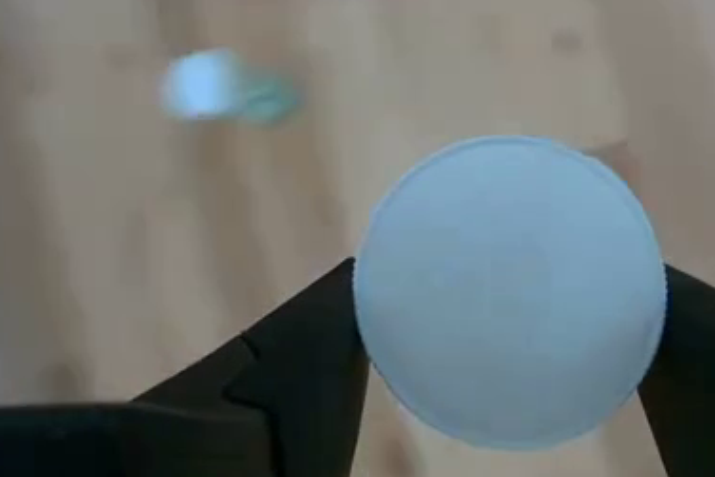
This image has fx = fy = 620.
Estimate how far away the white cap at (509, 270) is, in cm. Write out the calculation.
Real size ≈ 4.3 cm
Edge pixels: (509, 137), (509, 447)
Apparent size = 447 − 137 = 310 px
Distance from the camera = focal length × real size / apparent size = 620 × 4.3 / 310 = 8.6 cm
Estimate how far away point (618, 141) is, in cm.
26.7
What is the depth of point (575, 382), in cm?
8.4
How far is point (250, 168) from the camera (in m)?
0.311
